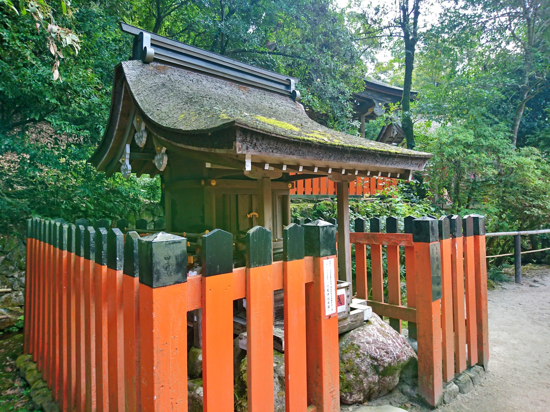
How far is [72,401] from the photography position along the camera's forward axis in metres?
2.36

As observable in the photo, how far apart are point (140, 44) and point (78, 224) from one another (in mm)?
2924

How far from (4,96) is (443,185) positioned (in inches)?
410

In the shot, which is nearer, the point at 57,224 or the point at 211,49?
the point at 57,224

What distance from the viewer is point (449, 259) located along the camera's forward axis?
9.52ft

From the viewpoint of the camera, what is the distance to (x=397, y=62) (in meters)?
18.2

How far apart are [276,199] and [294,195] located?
4670 mm

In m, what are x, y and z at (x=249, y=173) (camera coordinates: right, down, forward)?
(-0.25, -0.31, 2.92)

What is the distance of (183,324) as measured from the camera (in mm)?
1338

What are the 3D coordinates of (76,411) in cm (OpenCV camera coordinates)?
(-146, 152, 225)

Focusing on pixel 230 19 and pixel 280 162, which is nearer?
pixel 280 162

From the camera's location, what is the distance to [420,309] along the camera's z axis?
2.70m

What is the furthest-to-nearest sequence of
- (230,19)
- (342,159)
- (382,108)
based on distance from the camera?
(382,108) > (230,19) > (342,159)

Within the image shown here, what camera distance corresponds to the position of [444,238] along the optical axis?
282 cm

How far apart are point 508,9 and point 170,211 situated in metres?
12.9

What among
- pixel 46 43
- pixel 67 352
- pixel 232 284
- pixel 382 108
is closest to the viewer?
pixel 232 284

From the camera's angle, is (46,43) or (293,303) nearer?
(293,303)

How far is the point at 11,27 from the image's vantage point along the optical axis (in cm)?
471

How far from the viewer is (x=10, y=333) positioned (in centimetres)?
505

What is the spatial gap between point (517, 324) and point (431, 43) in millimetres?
10715

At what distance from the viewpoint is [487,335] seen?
10.4 feet

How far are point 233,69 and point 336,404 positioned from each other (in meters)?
4.74

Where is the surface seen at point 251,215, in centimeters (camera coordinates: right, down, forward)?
(-31, 12, 396)
